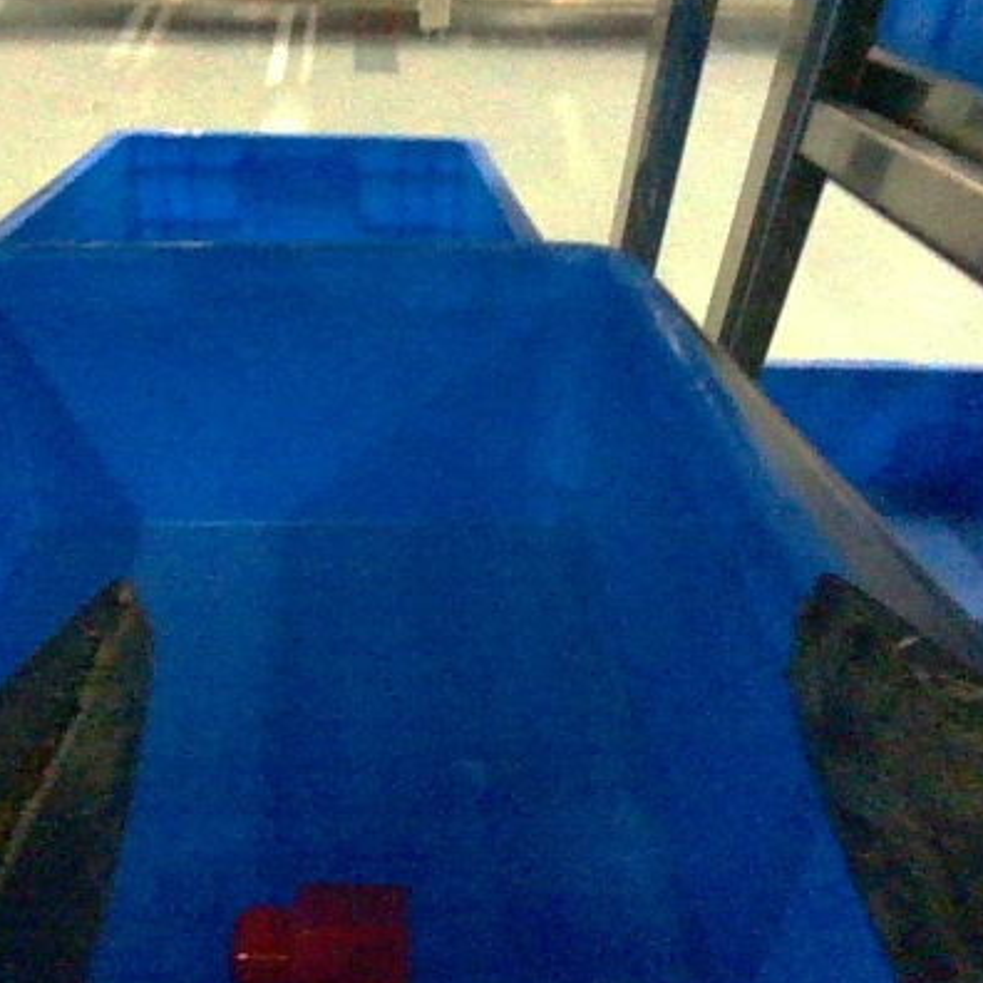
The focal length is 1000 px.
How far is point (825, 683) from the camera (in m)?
0.093
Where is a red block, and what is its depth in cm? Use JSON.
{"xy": [323, 947], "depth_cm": 30.8}
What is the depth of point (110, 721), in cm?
8.9
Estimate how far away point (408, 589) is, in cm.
51.4
